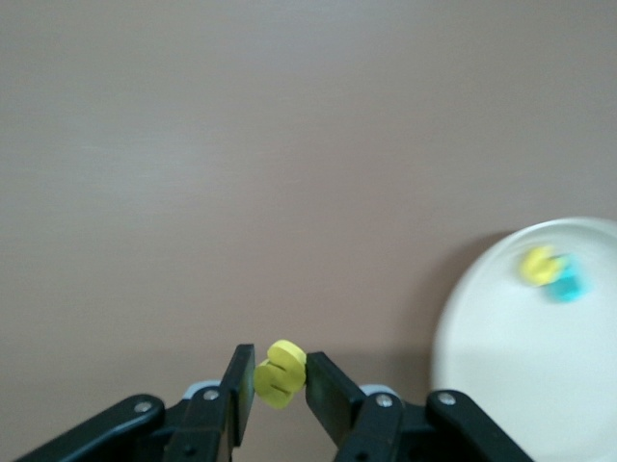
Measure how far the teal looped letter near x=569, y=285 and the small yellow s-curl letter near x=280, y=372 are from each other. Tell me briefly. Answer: I'd say 9.0 inches.
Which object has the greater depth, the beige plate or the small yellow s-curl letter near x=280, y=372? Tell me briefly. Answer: The beige plate sits farther back.
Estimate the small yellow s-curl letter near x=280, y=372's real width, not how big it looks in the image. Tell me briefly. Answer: Around 0.7 inches across.
